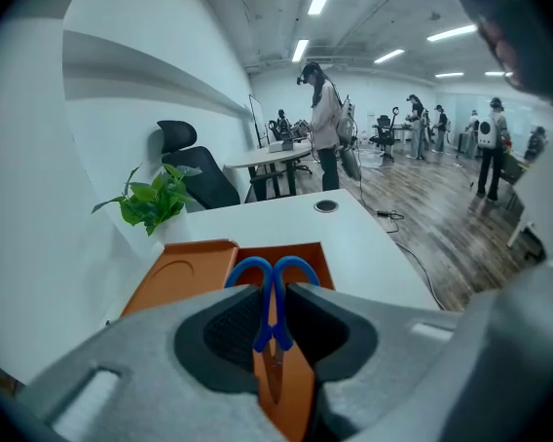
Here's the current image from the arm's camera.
<question>Would the container at pixel (x=181, y=272) be farther from the viewpoint than the spot at (x=326, y=185)? Yes or no?</question>
<answer>No</answer>
<question>Would the spot at (x=231, y=170) be farther from the viewpoint than the table at pixel (x=361, y=246)? Yes or no?</question>
<answer>Yes</answer>
<question>Would the spot at (x=395, y=283) be farther from the viewpoint than the potted plant at pixel (x=158, y=200)? Yes or no?</question>
<answer>No</answer>
<question>Would the spot at (x=201, y=238) be farther from the viewpoint than the spot at (x=395, y=290)? Yes or no?</question>
<answer>Yes</answer>
<question>Would the spot at (x=344, y=111) be farther from the viewpoint than the spot at (x=210, y=120)? Yes or no?</question>
<answer>No</answer>
